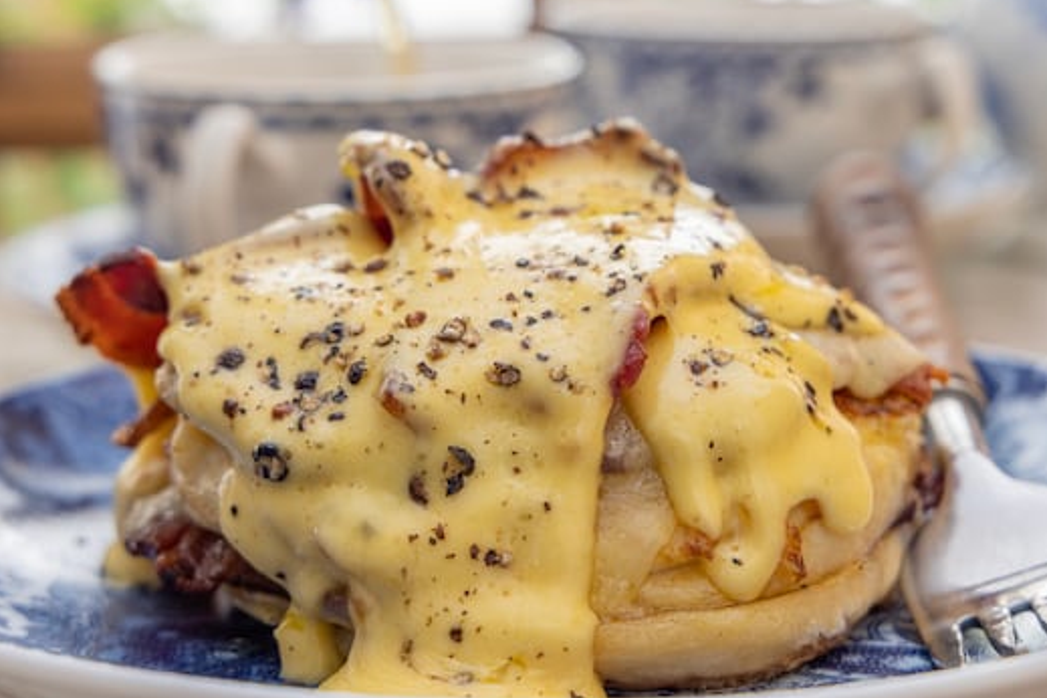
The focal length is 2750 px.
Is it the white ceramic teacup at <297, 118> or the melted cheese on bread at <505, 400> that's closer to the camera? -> The melted cheese on bread, I think.
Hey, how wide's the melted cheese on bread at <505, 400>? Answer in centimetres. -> Just about 9.4 cm.
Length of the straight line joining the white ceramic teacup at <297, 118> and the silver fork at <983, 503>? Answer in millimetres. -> That's roughly 202 mm.
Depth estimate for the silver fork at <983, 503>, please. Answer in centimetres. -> The silver fork at <983, 503> sits about 39.3 cm away.
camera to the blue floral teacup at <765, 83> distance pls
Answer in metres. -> I'd say 0.641 m.
